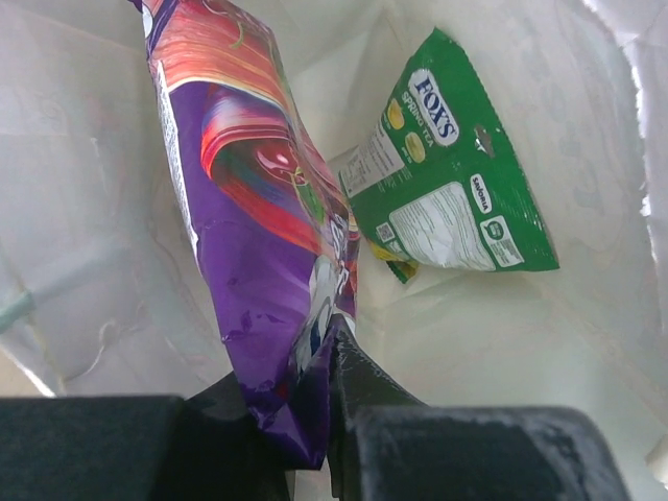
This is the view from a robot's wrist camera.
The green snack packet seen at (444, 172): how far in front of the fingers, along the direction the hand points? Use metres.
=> 0.112 metres forward.
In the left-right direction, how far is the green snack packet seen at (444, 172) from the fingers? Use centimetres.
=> Approximately 7.0 centimetres to the right.
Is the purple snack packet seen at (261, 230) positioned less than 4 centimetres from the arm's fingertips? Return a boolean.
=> false
